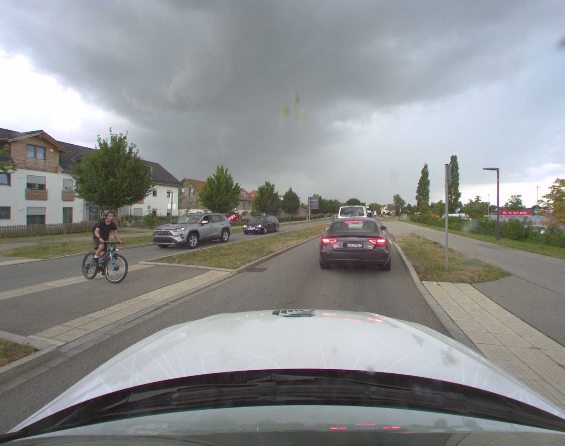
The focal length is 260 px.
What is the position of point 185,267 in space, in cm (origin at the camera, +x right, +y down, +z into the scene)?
(-272, 123, 745)

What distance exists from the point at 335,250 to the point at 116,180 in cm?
1502

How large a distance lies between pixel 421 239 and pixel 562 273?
8.64 metres

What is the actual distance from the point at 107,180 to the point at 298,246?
12189 mm

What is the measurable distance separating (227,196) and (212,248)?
16.6 meters

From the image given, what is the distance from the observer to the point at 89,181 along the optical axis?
15489 mm

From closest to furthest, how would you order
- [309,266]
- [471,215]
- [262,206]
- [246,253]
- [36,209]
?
[309,266], [246,253], [36,209], [471,215], [262,206]

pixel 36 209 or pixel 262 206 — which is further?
pixel 262 206

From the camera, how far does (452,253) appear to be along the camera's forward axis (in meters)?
9.00

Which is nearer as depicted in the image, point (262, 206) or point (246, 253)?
point (246, 253)

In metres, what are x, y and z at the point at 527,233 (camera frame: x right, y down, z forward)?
(18.29, 0.80, 18.88)

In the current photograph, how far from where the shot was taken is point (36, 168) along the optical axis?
2480cm

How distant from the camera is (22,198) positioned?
23960 millimetres

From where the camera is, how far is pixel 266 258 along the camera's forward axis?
882 centimetres

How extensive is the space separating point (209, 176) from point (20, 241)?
15.0 metres

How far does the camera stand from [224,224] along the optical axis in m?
14.5

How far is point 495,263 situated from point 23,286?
11614 millimetres

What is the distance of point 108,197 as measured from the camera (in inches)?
694

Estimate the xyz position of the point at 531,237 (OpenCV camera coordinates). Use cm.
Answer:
(1721, 97, 1747)

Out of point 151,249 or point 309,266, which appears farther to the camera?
point 151,249

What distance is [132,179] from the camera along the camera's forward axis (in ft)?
53.8

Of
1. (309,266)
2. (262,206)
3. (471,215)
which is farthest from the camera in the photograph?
(262,206)

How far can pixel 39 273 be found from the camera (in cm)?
719
